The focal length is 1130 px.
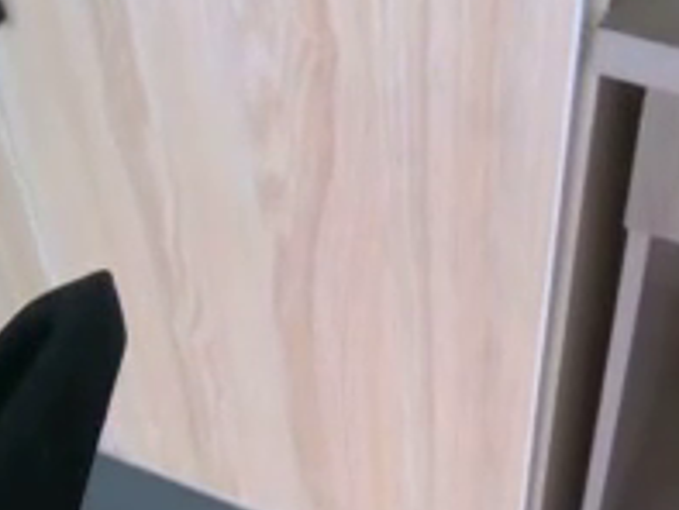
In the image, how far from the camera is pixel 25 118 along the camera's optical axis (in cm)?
81.9

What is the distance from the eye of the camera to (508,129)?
644 mm

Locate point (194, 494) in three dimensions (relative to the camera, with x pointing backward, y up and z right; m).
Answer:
(-1.129, -0.242, -0.143)

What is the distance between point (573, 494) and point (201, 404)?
32.6 cm

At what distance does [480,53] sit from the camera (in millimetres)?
621

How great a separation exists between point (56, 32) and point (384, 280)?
0.864ft

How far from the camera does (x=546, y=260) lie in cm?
69.4

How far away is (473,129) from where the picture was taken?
654mm

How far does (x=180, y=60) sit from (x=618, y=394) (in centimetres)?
37.3

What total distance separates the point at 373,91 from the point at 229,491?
499mm

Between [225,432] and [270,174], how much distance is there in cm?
31.2

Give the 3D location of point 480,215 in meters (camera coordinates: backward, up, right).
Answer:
(-0.694, 0.023, 0.088)

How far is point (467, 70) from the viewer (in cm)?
63.2

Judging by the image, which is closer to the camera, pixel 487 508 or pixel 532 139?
pixel 532 139

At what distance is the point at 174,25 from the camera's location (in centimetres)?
70.3

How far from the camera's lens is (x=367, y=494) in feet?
3.102

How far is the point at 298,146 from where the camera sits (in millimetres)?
723

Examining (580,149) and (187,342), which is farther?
(187,342)

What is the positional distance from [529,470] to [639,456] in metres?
0.211

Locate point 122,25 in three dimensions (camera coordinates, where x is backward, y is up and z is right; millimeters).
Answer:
(-721, 138, -131)

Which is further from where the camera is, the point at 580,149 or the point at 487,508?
the point at 487,508
